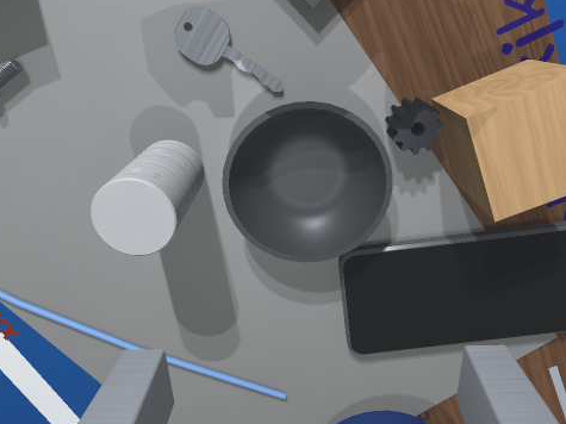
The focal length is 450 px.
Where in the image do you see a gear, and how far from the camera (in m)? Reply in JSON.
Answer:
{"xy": [420, 130], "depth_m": 0.211}

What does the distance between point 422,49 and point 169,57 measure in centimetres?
11.8

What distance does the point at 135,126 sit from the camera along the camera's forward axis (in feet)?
0.738

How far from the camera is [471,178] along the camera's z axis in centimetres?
20.0

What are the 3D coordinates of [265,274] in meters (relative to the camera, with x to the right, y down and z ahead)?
(-0.010, 0.035, 0.256)

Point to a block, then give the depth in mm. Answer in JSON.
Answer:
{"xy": [523, 136], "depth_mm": 175}

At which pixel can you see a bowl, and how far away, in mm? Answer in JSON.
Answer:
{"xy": [308, 181], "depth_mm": 230}

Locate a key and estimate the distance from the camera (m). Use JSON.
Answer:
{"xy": [215, 43], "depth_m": 0.206}

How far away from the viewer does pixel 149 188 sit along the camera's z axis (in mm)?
173

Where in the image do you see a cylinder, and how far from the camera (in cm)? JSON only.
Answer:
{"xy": [148, 199], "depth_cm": 17.5}

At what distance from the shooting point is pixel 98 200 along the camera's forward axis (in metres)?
0.175

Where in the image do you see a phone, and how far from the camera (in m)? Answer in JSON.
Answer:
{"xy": [472, 286], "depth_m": 0.247}

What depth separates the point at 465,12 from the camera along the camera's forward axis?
0.661ft

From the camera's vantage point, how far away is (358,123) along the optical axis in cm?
19.7

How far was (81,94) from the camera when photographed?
0.220 m

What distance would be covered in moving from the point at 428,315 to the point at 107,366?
0.194m

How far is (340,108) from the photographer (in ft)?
0.640

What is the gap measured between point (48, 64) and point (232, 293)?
14.7 centimetres

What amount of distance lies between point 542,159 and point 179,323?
208mm

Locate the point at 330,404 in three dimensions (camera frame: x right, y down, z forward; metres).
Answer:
(0.031, 0.124, 0.293)
